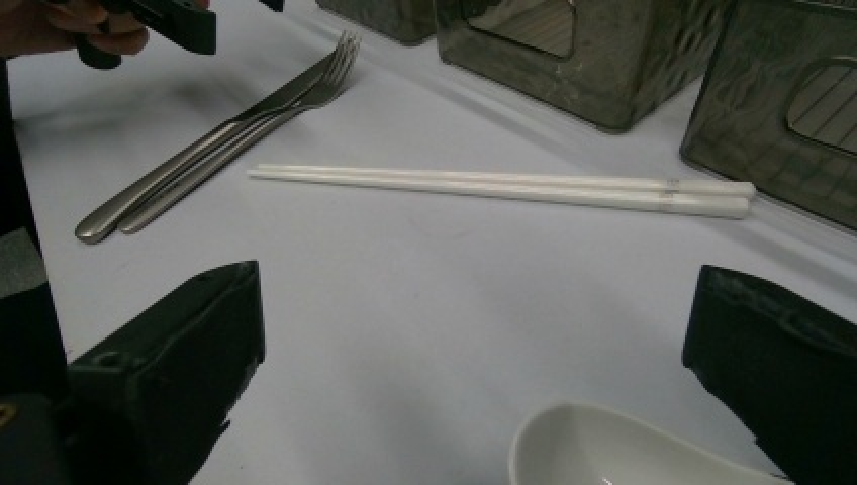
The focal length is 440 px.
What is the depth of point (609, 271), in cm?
17.4
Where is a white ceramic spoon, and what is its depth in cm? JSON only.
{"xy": [585, 445], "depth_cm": 12.3}
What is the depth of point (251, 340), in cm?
7.8
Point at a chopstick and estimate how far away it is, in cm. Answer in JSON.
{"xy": [718, 199], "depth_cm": 18.8}
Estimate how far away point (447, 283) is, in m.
0.182
